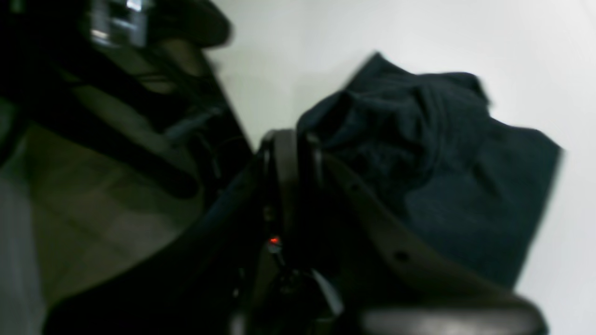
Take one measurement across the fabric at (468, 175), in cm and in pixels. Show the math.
Actual span ≈ 19.8 cm
Edges: (354, 78), (535, 231)
Span in pixels = √((535 − 354)² + (231 − 78)²) = 237 px
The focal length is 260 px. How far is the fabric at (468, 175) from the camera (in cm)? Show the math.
Distance = focal length × actual span ÷ span in pixels = 260 × 19.8 ÷ 237 = 21.7 cm
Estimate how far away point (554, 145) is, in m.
0.21
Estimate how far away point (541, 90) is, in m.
0.23
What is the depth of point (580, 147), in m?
0.21
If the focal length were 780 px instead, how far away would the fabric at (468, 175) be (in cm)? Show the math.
Distance = focal length × actual span ÷ span in pixels = 780 × 19.8 ÷ 237 = 65.2 cm
